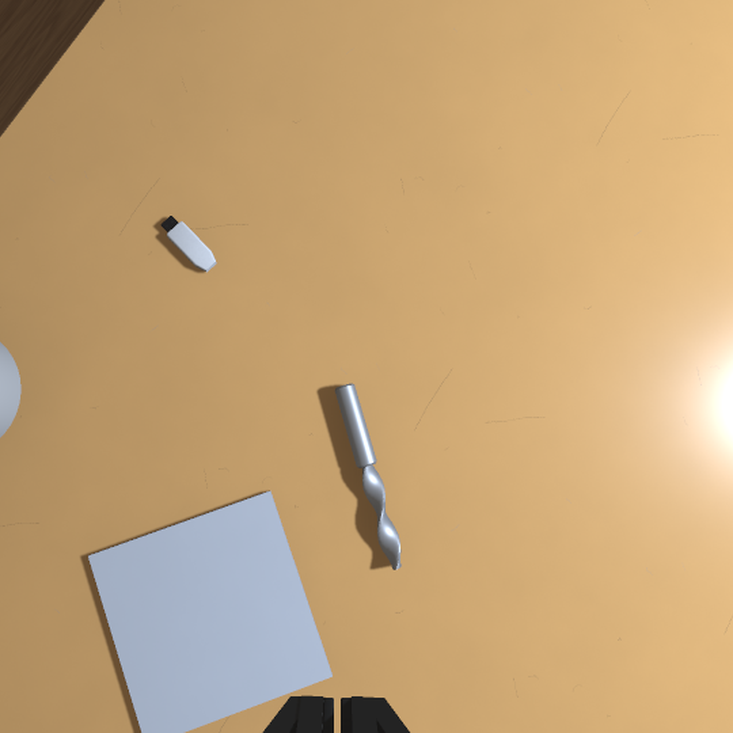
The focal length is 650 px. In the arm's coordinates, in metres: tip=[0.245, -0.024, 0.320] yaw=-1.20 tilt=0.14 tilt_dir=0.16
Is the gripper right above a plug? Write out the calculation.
Plug: at (189, 245)
Spot straight below the gripper: (324, 518)
Error right in the picture ≈ -0.076 m
Error up in the picture ≈ 0.144 m
Picture right, in the arm's axes = (cos(yaw), sin(yaw)) = (cos(-1.20), sin(-1.20)) = (0.362, -0.932)
Picture up, in the arm's axes = (-sin(yaw), cos(yaw)) = (0.932, 0.362)
Move = error right · picture right + error up · picture up = -0.076 · (0.362, -0.932) + 0.144 · (0.932, 0.362) = (0.107, 0.123) m
New position = tip + move = (0.245, -0.024) + (0.107, 0.123) = (0.352, 0.099) m
Length of the move = √(0.107² + 0.123²) = 0.163 m
Lined up (within 0.02 m)? 0.163 ≥ 0.02, so no
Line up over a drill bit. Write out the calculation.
Drill bit: at (368, 470)
Spot straight below the gripper: (324, 518)
Error right in the picture ≈ 0.023 m
Error up in the picture ≈ 0.025 m
Picture right, in the arm's axes = (cos(yaw), sin(yaw)) = (cos(-1.20), sin(-1.20)) = (0.362, -0.932)
Picture up, in the arm's axes = (-sin(yaw), cos(yaw)) = (0.932, 0.362)
Move = error right · picture right + error up · picture up = 0.023 · (0.362, -0.932) + 0.025 · (0.932, 0.362) = (0.032, -0.012) m
New position = tip + move = (0.245, -0.024) + (0.032, -0.012) = (0.277, -0.036) m
Length of the move = √(0.032² + (-0.012)²) = 0.034 m
Lined up before moving (within 0.02 m)? 0.034 ≥ 0.02, so no
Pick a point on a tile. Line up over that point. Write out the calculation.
Tile: at (209, 616)
Spot straight below the gripper: (324, 518)
Error right in the picture ≈ -0.058 m
Error up in the picture ≈ -0.050 m
Picture right, in the arm's axes = (cos(yaw), sin(yaw)) = (cos(-1.20), sin(-1.20)) = (0.362, -0.932)
Picture up, in the arm's axes = (-sin(yaw), cos(yaw)) = (0.932, 0.362)
Move = error right · picture right + error up · picture up = -0.058 · (0.362, -0.932) + (-0.050) · (0.932, 0.362) = (-0.068, 0.036) m
New position = tip + move = (0.245, -0.024) + (-0.068, 0.036) = (0.177, 0.012) m
Length of the move = √((-0.068)² + 0.036²) = 0.077 m
Lined up before moving (within 0.02 m)? 0.077 ≥ 0.02, so no
